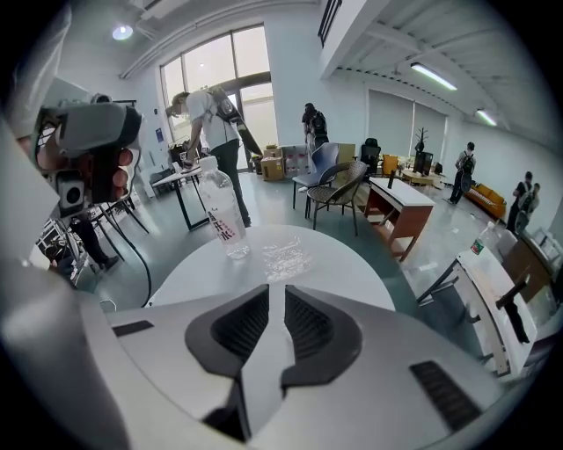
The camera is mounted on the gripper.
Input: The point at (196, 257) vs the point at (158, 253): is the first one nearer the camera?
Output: Yes.
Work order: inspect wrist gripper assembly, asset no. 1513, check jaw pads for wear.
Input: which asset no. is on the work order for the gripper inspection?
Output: The work order lists asset no. 1513.
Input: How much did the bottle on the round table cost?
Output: Can't tell from a photo.
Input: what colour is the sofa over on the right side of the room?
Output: orange-yellow
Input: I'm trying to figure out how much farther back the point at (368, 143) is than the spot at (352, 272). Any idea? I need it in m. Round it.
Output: Roughly 2.6 metres.
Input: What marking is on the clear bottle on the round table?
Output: It has reddish-pink lettering running along its side.
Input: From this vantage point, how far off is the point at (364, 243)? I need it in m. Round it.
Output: Roughly 1.2 metres.
